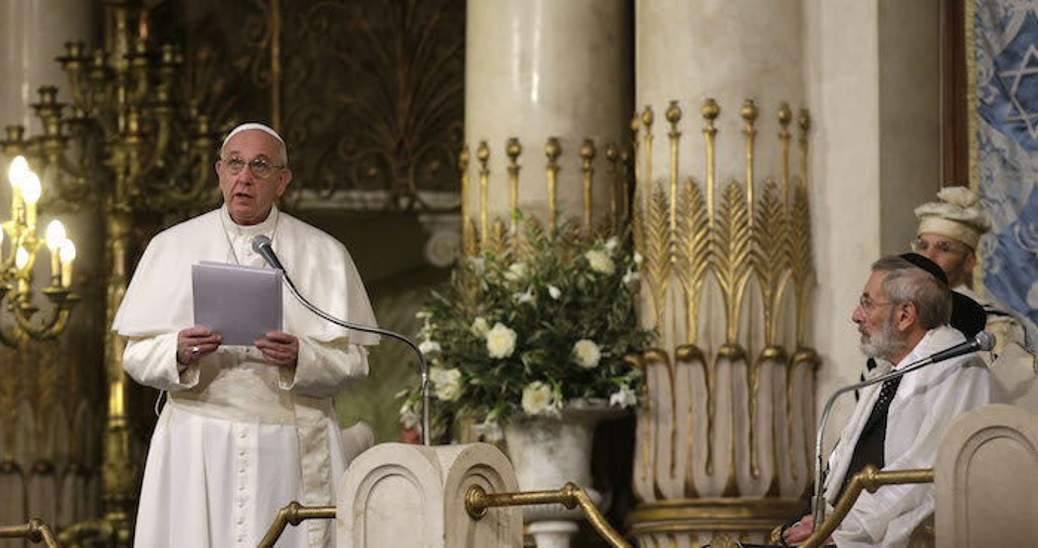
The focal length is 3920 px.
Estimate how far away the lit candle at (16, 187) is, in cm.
1571.5
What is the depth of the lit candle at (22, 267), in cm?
1596.9
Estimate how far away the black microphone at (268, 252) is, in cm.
1225.8
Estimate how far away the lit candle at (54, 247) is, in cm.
1587.5
